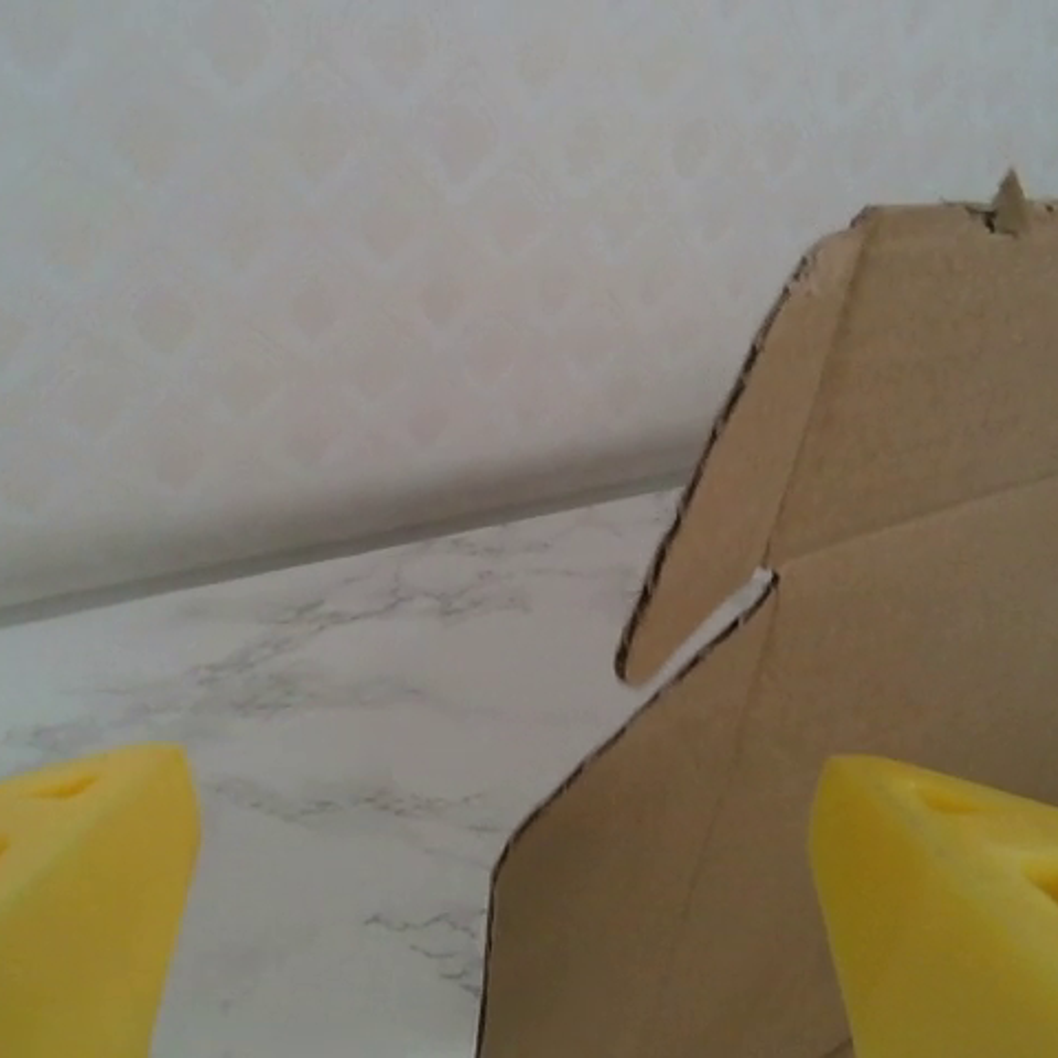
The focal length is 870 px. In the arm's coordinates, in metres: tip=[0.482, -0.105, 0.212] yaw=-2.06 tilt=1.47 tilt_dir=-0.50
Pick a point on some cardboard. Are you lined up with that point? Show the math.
Cardboard: at (957, 446)
Where the gripper would land if it went straight down: (481, 925)
Gap right in the image ≈ 0.063 m
Gap up in the image ≈ 0.049 m
Image right, in the arm's axes = (cos(yaw), sin(yaw)) = (cos(-2.06), sin(-2.06)) = (-0.470, -0.883)
Image up, in the arm's axes = (-sin(yaw), cos(yaw)) = (0.883, -0.470)
Move = gap right × image right + gap up × image up = 0.063 × (-0.470, -0.883) + 0.049 × (0.883, -0.470) = (0.014, -0.079) m
Target = tip + move = (0.482, -0.105) + (0.014, -0.079) = (0.496, -0.184) m
Distance to move = √(0.014² + (-0.079)²) = 0.080 m
Lined up (within 0.02 m)? 0.080 ≥ 0.02, so no
